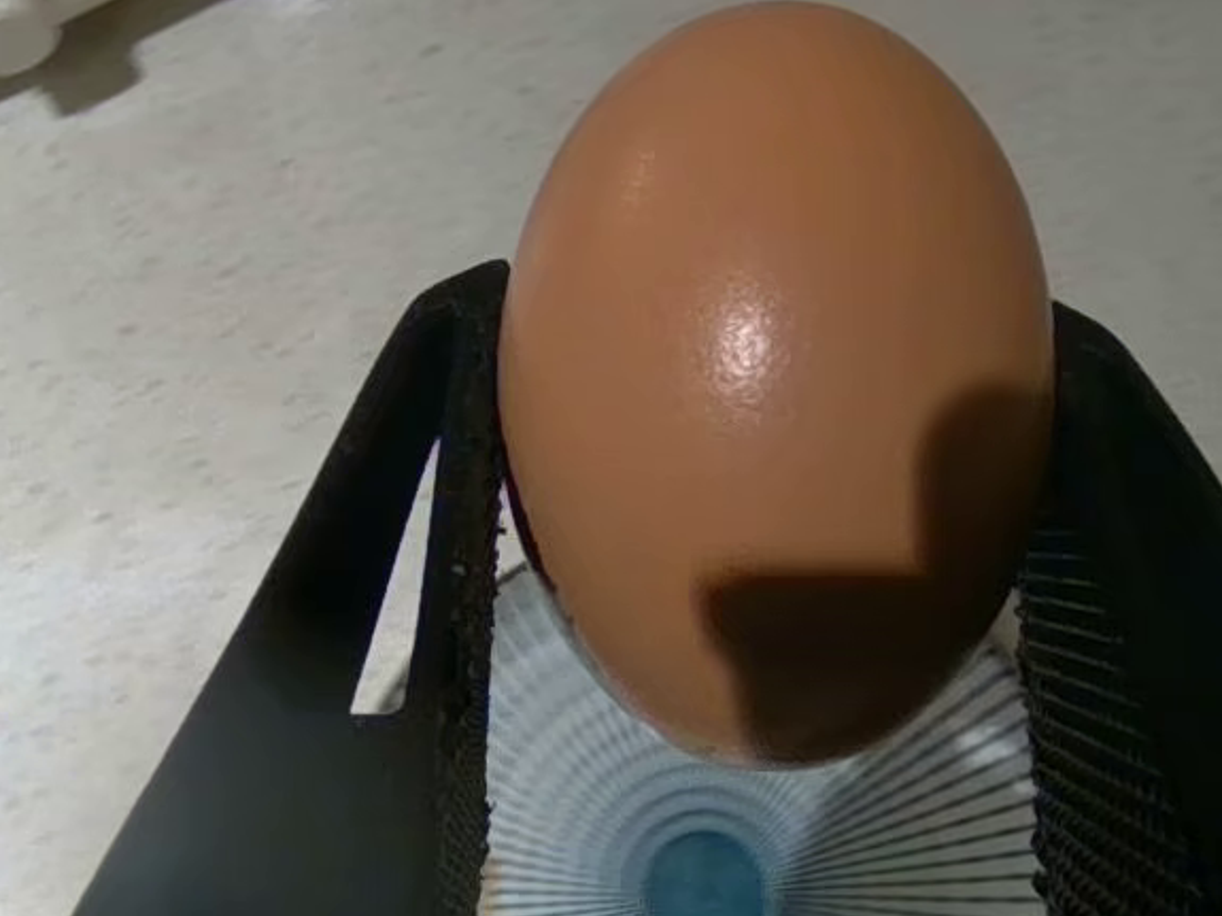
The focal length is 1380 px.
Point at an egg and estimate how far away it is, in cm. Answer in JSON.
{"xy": [776, 332], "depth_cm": 8.7}
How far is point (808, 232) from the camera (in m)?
0.09
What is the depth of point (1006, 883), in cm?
33.6
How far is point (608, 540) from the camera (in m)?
0.09
